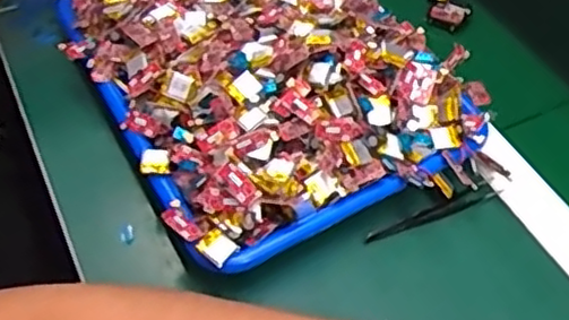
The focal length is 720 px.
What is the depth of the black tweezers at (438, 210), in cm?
54.4
